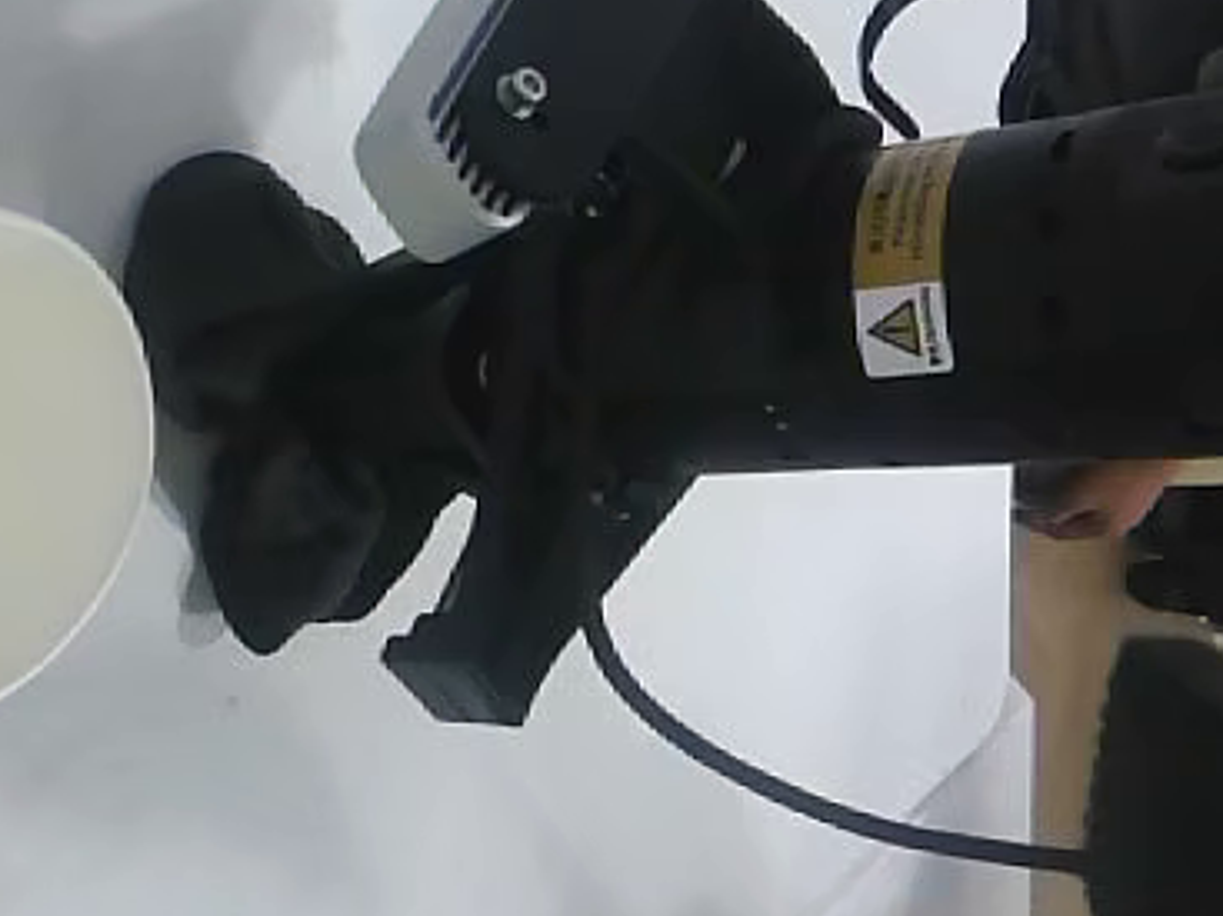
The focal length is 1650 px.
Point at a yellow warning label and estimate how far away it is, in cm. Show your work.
Pixel: (911, 171)
Edge pixels: (862, 207), (944, 220)
Size in the image = √((944 - 862)² + (220 - 207)²) = 83 px
True size ≈ 1.3 cm
Depth = focal length × true size / size in the image = 1650 × 1.3 / 83 = 25.8 cm
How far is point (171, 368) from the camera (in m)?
0.340
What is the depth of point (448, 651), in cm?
28.5
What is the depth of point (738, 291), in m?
0.272
